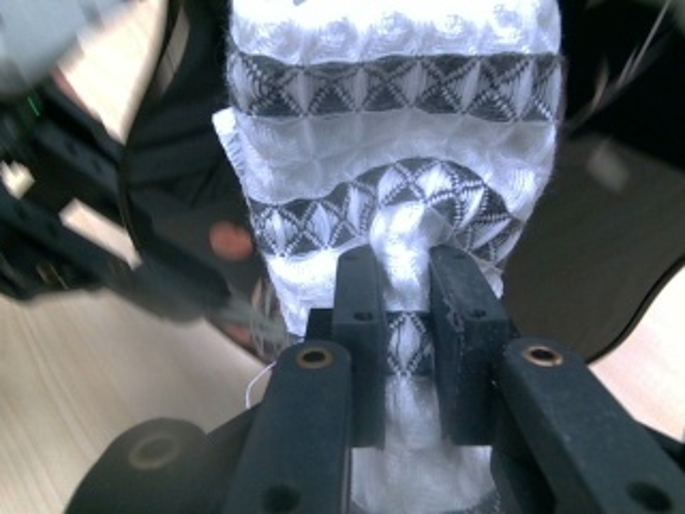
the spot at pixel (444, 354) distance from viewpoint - 82 mm
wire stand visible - No
